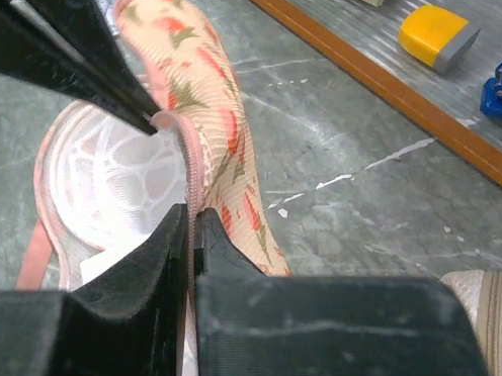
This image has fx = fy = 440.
<question>How wide do my fingers need to spread to hold the yellow eraser at pixel (438,32)?
a: 2 centimeters
b: 1 centimeter
c: 6 centimeters
d: 3 centimeters</question>
<answer>c</answer>
<question>Need depth of the yellow eraser at pixel (438,32) from the camera.
a: 36 centimeters
b: 71 centimeters</question>
<answer>a</answer>
